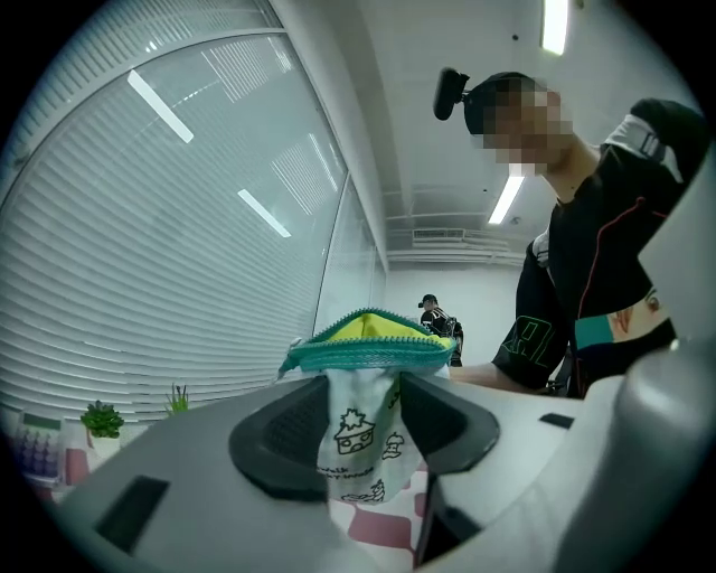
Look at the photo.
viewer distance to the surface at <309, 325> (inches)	32.1
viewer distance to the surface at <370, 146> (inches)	70.8
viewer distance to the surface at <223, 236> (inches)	15.5
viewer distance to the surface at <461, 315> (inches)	111.4
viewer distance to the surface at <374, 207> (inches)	80.0
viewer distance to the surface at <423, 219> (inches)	110.7
